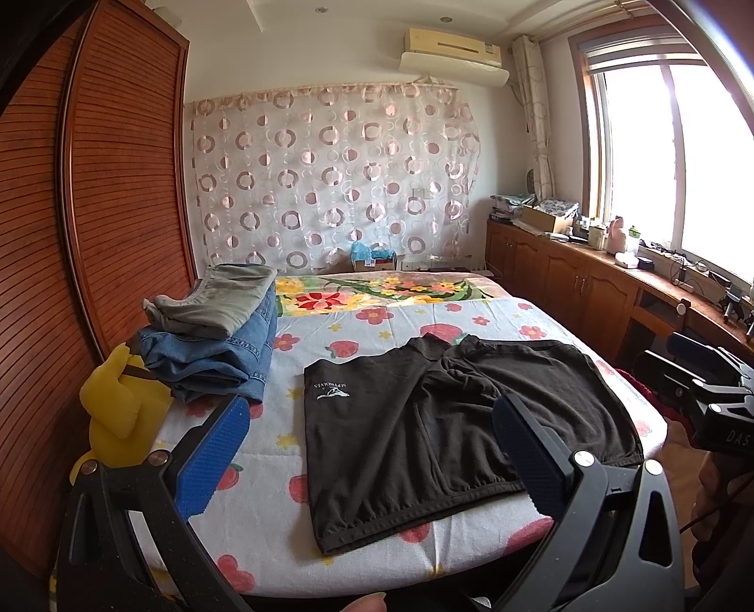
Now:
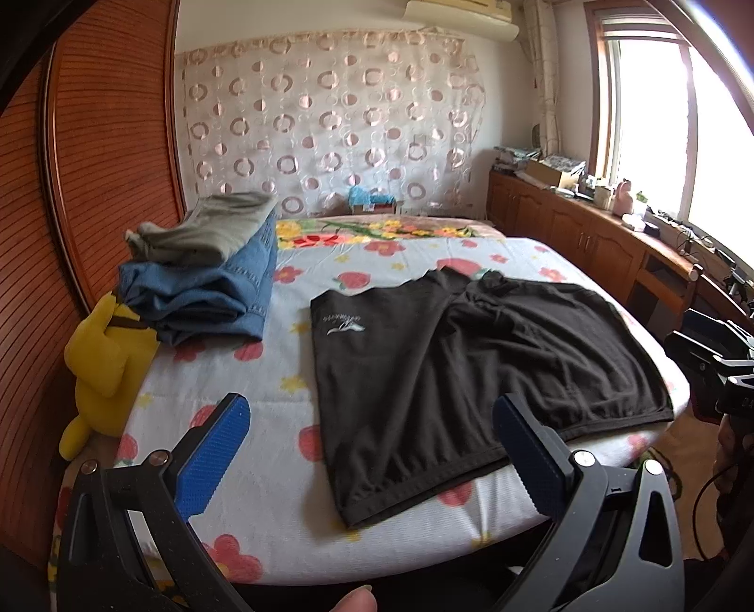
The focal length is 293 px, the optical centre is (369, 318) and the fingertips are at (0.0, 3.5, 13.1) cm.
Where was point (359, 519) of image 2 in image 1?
[332, 547]
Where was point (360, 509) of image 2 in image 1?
[333, 539]
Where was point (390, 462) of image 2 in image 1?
[361, 505]
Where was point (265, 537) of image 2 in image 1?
[258, 557]
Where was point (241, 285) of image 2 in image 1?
[244, 356]
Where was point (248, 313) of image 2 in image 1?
[250, 380]
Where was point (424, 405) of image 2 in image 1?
[393, 460]
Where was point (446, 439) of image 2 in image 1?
[409, 489]
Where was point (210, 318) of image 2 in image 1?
[218, 383]
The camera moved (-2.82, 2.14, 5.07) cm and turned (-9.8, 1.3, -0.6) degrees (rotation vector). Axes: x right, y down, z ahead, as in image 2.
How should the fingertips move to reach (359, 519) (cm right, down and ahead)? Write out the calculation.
In image 1: (332, 547)
Lens distortion: too large to triangulate
Depth ≈ 14.7 cm
Right of the camera ≈ -0.6 cm
Down from the camera ≈ 12.2 cm
From the fingertips = (right, down, depth) − fingertips = (-0.6, 12.2, 14.7) − (0.0, 3.5, 13.1) = (-0.6, 8.7, 1.6) cm
Between the fingers? no
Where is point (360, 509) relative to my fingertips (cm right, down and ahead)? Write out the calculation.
In image 1: (333, 539)
Lens distortion: too large to triangulate
Depth ≈ 15.3 cm
Right of the camera ≈ -0.6 cm
Down from the camera ≈ 11.8 cm
From the fingertips = (right, down, depth) − fingertips = (-0.6, 11.8, 15.3) − (0.0, 3.5, 13.1) = (-0.6, 8.3, 2.2) cm
Between the fingers? no
